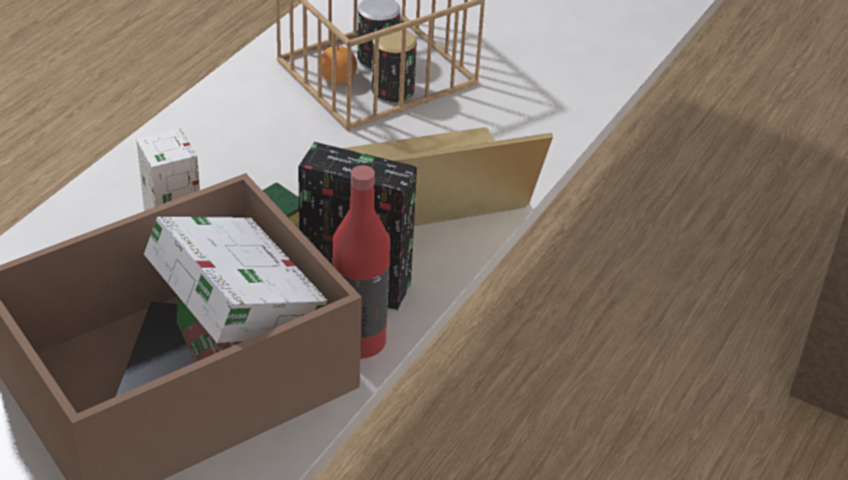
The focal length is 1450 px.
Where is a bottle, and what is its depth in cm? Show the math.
Pixel: (365, 260)
Endpoints: (333, 262), (388, 262)
Size in the image = 388 - 333 = 55 px
Actual size ≈ 7.3 cm
Distance = focal length * actual size / size in the image = 1450 * 7.3 / 55 = 192.5 cm
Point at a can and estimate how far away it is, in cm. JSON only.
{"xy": [394, 66], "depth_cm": 242.3}
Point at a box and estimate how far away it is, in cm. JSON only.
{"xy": [230, 275], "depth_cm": 184.5}
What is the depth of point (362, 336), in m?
1.990
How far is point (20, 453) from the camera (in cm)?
186.6
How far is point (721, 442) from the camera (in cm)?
290.0
